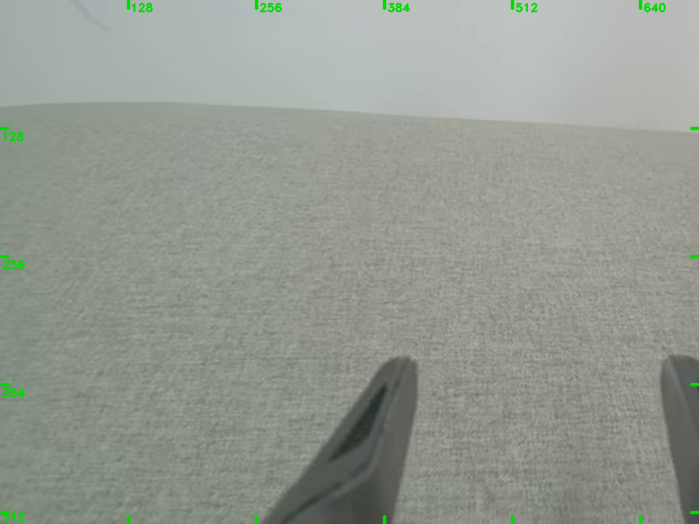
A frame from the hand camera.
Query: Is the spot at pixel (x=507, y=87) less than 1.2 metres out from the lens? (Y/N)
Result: Y
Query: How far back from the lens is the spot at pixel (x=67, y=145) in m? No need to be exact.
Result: 0.35 metres
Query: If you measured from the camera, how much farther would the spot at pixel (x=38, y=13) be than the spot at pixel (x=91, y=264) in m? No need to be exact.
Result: 0.31 metres
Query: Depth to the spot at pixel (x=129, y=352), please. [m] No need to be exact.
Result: 0.20 metres
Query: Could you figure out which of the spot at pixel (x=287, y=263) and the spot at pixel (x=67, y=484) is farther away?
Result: the spot at pixel (x=287, y=263)
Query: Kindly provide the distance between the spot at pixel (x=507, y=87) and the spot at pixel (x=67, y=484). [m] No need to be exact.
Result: 0.45 metres
